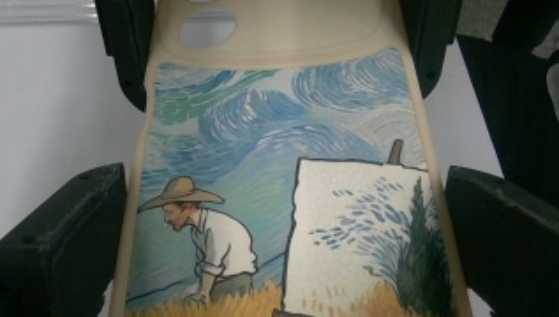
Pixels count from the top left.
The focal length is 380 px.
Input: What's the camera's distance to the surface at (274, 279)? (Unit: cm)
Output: approximately 7.4 centimeters
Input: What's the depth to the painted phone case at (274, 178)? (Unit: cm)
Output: approximately 8.4 centimeters
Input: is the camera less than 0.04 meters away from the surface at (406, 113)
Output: no
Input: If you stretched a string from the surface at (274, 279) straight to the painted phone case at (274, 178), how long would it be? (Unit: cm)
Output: approximately 2.1 centimeters
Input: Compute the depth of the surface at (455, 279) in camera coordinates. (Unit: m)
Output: approximately 0.078 meters
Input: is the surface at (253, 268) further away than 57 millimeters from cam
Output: yes
